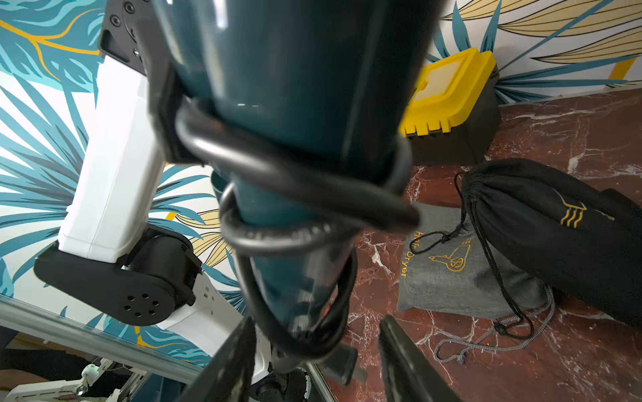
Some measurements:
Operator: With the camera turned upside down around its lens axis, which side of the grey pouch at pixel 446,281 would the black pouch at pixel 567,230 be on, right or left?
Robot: left
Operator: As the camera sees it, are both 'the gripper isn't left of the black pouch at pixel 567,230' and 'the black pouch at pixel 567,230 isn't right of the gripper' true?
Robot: no
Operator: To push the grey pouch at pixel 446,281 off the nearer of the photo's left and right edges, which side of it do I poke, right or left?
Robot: left
